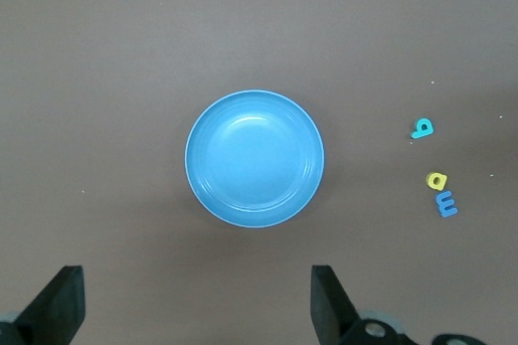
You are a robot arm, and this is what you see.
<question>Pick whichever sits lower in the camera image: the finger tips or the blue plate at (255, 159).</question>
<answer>the finger tips</answer>
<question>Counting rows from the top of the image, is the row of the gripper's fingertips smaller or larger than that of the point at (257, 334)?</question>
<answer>smaller</answer>
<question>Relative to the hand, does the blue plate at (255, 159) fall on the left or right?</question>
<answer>right</answer>
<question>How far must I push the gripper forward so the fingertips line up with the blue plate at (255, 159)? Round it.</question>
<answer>0.40 meters</answer>
